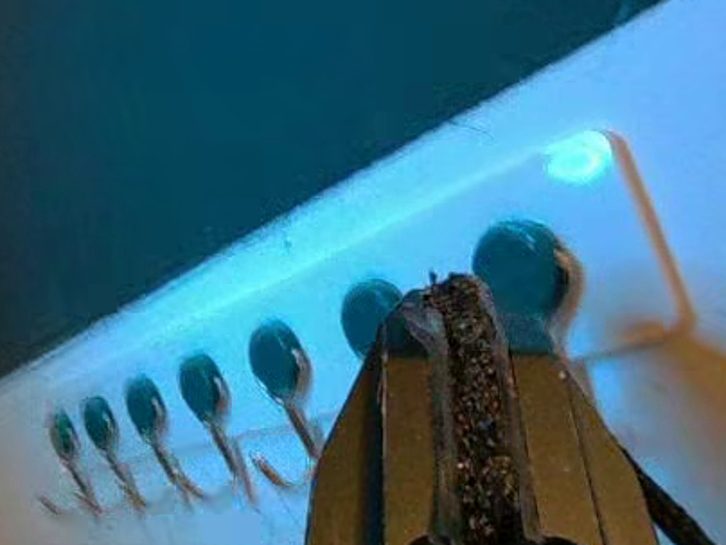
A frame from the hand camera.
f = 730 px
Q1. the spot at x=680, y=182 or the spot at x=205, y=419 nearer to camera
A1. the spot at x=680, y=182

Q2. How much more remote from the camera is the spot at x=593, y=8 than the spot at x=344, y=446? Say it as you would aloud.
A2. four centimetres

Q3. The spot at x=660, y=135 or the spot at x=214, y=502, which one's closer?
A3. the spot at x=660, y=135

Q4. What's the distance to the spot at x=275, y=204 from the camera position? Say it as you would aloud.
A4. eighteen centimetres

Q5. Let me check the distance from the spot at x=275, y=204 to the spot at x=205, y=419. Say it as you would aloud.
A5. eight centimetres

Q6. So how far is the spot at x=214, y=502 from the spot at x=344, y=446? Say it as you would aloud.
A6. sixteen centimetres

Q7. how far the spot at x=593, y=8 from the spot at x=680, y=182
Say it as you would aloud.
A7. three centimetres

